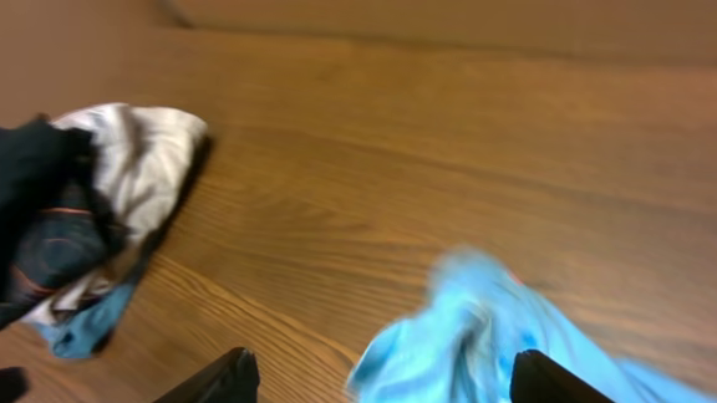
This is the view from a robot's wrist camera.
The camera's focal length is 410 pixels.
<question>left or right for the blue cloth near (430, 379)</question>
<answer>Right.</answer>
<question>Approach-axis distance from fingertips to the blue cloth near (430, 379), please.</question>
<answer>Approx. 16.2 centimetres.</answer>
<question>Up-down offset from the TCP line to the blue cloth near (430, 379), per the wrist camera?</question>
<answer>17.0 centimetres down.</answer>
